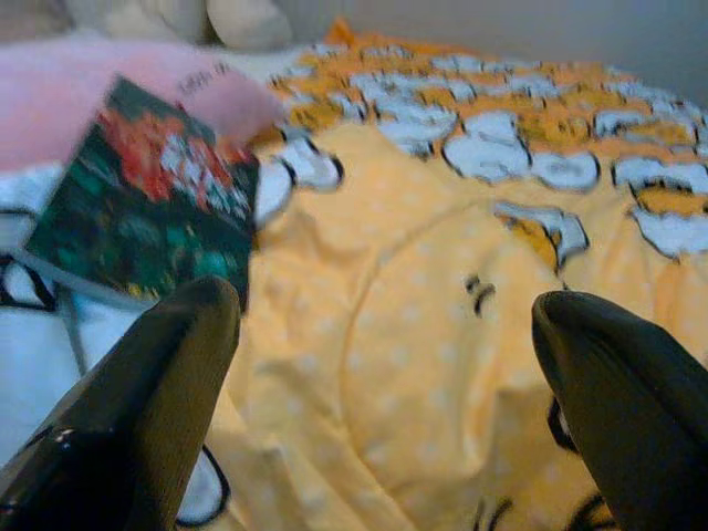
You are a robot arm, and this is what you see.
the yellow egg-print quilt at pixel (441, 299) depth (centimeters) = 28
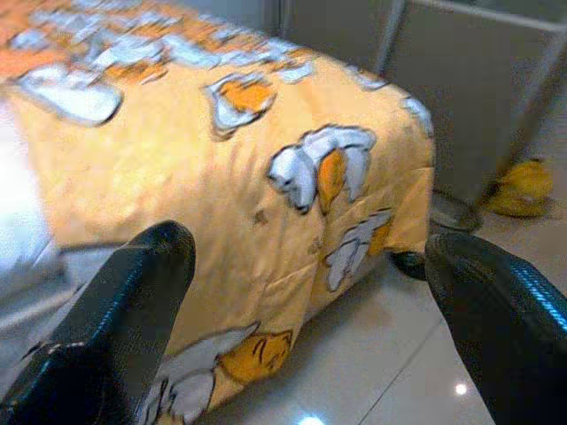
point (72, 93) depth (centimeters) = 51
